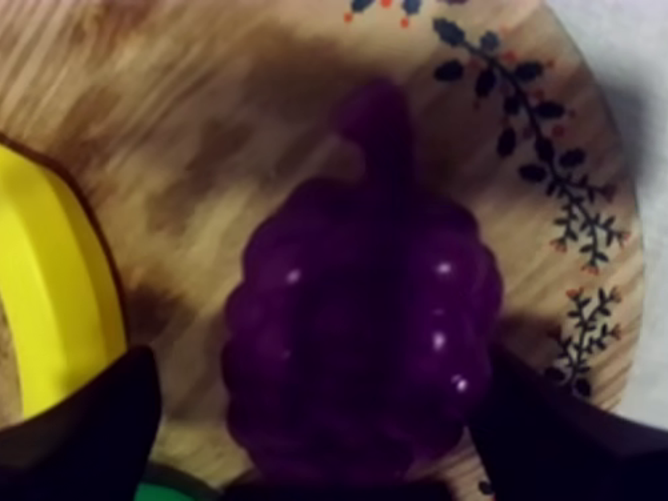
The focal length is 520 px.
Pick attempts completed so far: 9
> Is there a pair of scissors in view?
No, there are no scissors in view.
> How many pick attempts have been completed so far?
9 pick attempts have been completed so far.
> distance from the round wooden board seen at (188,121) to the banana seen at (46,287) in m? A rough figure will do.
0.07 m.
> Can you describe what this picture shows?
A shiny purple toy bunch of grapes lies between dark gripper fingers on a round, wood-patterned surface with printed sprigs, with a curved yellow object at the left and a bit of something green at the bottom.
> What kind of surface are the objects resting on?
A round wood-patterned plate or board
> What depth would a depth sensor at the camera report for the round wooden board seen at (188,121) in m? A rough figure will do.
0.15 m.
